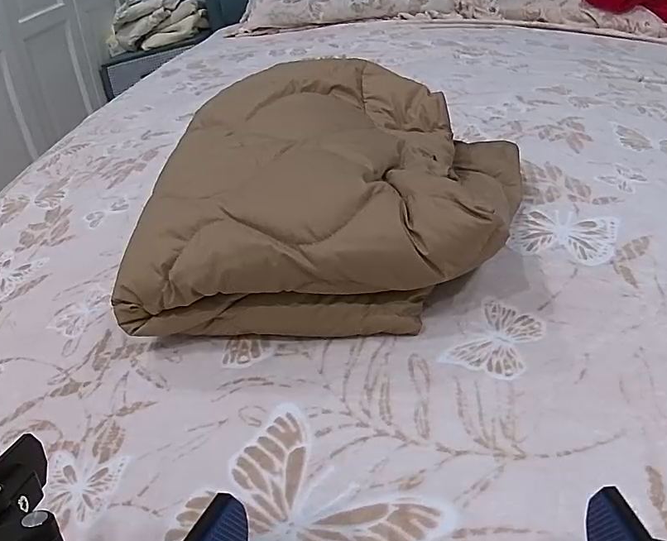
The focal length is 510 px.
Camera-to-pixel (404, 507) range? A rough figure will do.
About 0.25m from the camera.
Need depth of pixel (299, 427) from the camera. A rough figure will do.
Depth: 0.30m.
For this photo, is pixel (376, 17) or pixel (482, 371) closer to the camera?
Looks like pixel (482, 371).
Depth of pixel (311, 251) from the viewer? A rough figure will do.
Its depth is about 0.31m.
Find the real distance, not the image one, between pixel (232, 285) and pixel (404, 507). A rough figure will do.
Roughly 0.17m.
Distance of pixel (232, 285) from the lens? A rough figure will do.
Depth: 0.33m.
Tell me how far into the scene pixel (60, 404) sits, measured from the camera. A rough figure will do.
It's about 0.34m away.
